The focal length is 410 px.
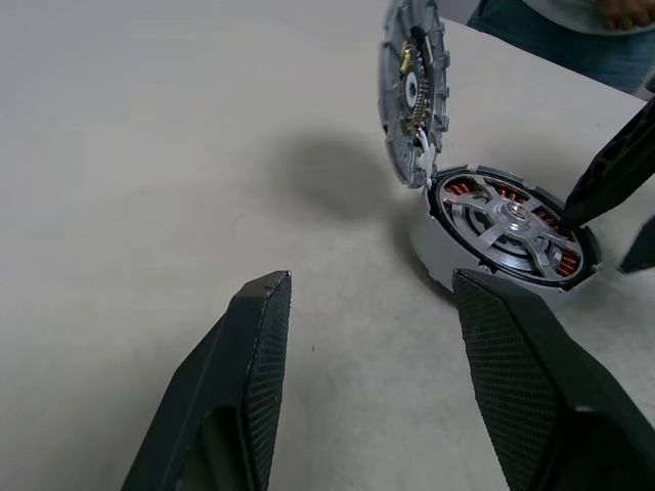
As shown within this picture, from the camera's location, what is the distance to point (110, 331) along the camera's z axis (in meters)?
0.138

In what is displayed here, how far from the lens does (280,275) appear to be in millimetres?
114

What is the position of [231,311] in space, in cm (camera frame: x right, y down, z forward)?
(-1.8, 1.2, 7.6)

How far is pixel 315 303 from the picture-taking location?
0.166 meters

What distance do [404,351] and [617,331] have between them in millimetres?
110

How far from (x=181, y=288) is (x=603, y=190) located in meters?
0.180

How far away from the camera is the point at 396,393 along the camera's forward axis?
14.4cm

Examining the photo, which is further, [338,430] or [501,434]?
[338,430]

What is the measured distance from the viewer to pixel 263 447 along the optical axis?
73mm

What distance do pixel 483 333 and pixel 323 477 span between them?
0.224 feet

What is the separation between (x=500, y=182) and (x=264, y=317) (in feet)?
0.548

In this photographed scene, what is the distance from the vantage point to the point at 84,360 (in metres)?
0.128

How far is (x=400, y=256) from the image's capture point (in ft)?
0.650

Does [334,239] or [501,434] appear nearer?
[501,434]

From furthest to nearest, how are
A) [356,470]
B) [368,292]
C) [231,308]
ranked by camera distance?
1. [368,292]
2. [356,470]
3. [231,308]

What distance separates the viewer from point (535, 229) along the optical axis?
0.586 feet

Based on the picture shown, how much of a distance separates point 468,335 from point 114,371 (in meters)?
0.108

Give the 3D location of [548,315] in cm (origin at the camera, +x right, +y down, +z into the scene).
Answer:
(4.0, 1.2, 7.3)

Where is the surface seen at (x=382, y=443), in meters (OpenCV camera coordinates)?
(0.018, 0.063, 0.129)

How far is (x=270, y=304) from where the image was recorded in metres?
0.081

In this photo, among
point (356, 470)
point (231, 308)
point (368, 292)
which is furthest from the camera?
point (368, 292)

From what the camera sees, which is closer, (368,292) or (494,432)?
(494,432)

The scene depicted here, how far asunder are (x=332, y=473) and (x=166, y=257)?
104 millimetres
